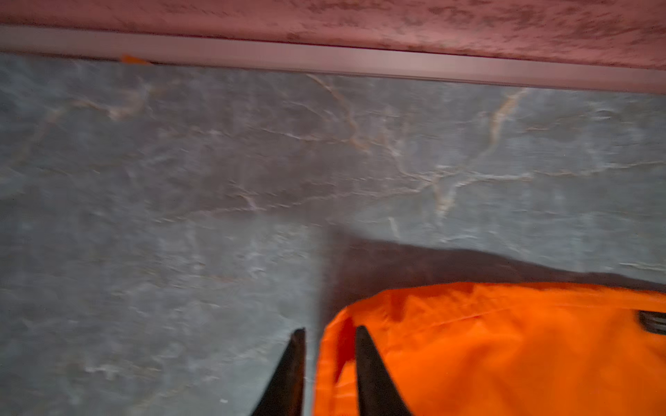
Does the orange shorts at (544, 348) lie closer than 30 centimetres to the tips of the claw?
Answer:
Yes.
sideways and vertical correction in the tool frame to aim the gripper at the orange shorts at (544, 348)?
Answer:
14.0 centimetres right; 5.7 centimetres down.
